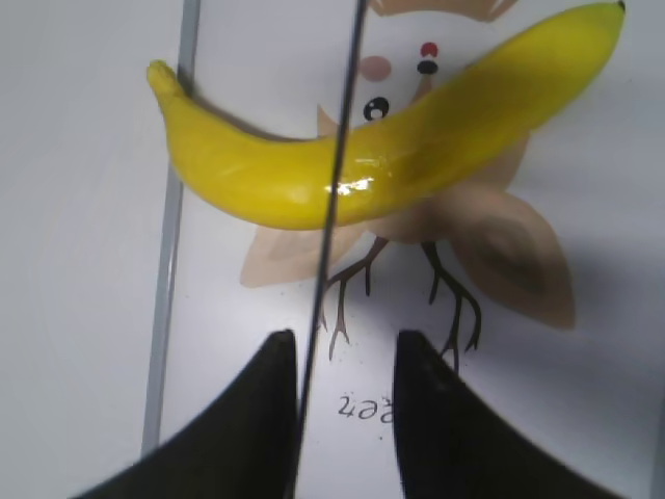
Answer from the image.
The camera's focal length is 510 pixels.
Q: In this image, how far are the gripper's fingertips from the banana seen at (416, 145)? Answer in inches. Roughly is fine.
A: Approximately 4 inches
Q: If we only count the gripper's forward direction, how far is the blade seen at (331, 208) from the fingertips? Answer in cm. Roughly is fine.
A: Approximately 8 centimeters
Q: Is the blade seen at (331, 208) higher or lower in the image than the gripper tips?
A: Higher
